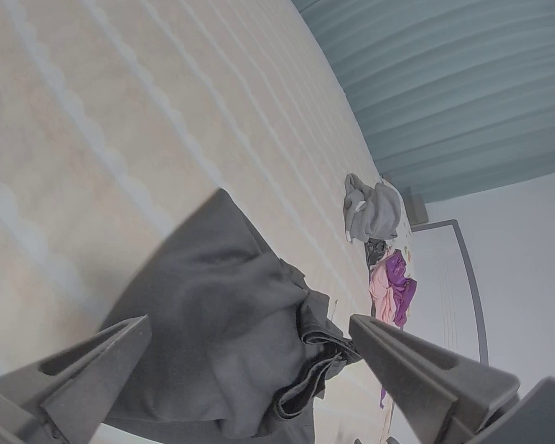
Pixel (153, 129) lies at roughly 0.16m from the camera.
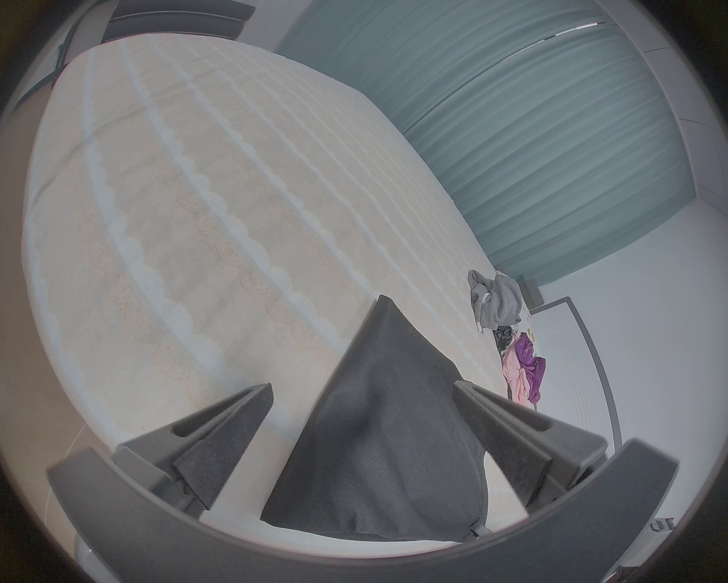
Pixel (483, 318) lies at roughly 0.45m from the camera.
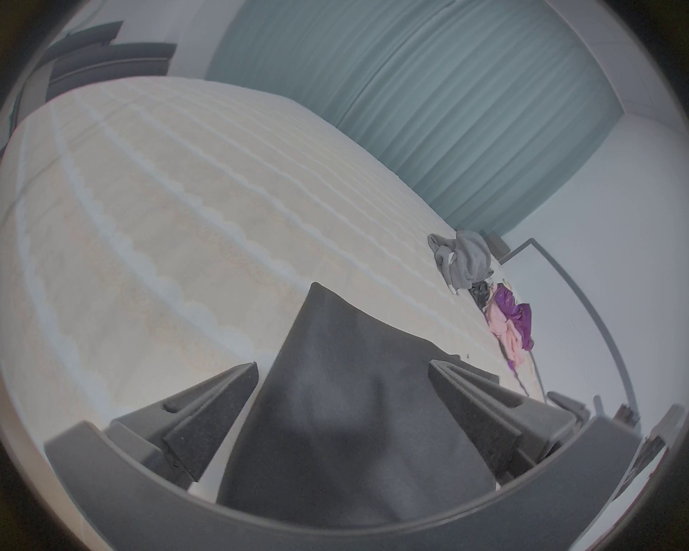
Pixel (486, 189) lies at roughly 1.21m from the camera.
